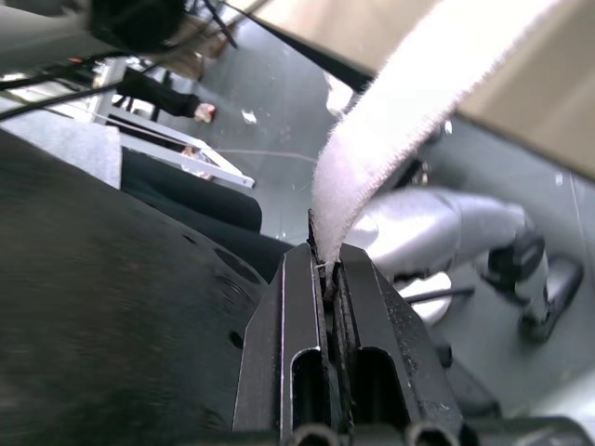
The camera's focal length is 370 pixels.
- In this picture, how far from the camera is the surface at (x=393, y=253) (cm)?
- 34.4 cm
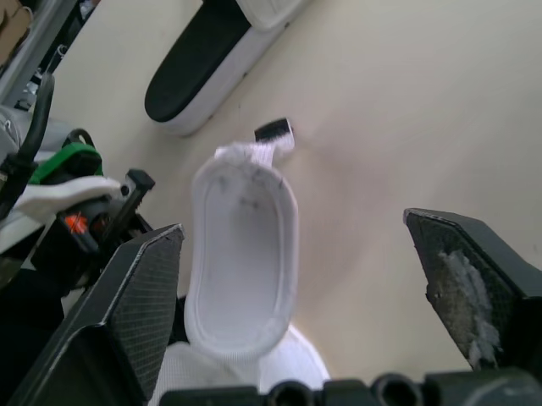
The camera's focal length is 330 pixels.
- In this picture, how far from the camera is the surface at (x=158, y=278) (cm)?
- 8.1 cm
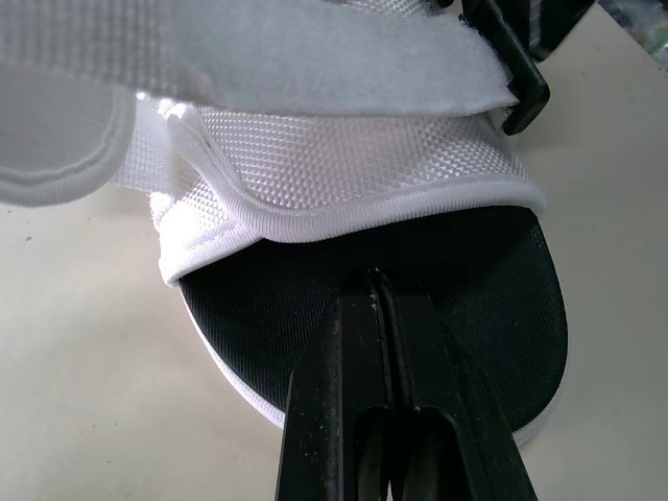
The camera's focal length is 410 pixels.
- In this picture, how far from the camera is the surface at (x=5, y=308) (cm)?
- 12.3 cm
